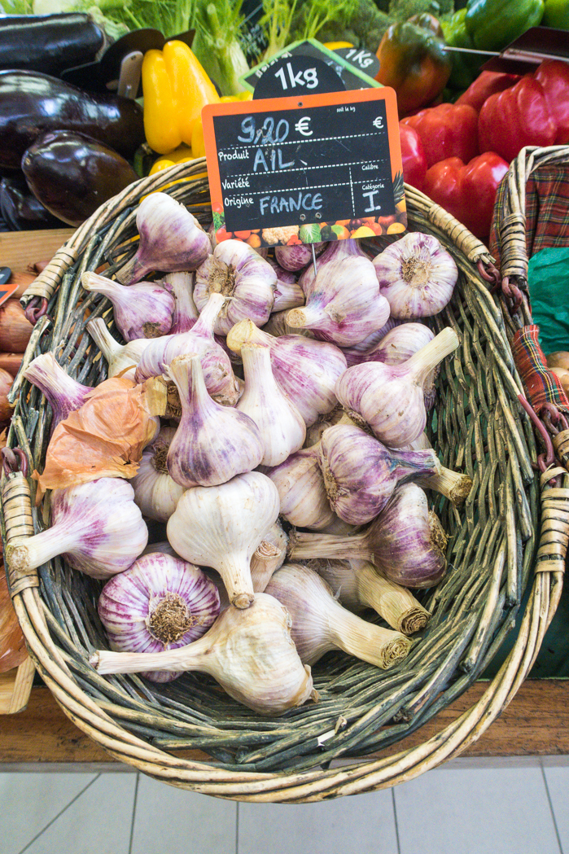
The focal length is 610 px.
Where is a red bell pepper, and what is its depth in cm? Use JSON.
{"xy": [467, 189], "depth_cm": 47.6}
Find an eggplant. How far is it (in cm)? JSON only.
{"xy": [74, 173], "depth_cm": 48.2}
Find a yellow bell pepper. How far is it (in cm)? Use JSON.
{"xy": [173, 96], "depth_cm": 56.8}
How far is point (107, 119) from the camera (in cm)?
56.7
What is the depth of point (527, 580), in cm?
29.0
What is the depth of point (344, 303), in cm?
35.4
